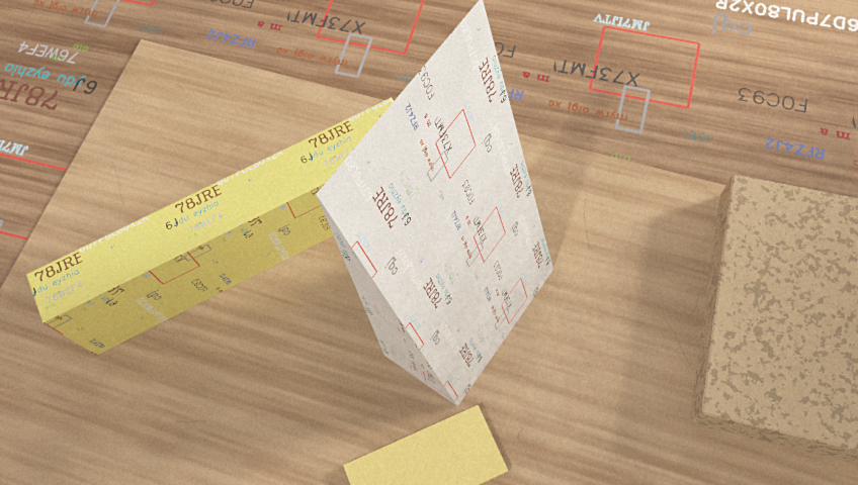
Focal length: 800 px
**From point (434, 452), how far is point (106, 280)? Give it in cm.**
16 cm

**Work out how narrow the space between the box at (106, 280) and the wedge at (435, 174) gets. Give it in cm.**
4 cm

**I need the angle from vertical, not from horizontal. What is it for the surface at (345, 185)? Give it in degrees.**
14°

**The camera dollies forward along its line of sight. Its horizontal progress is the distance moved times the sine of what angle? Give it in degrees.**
24°

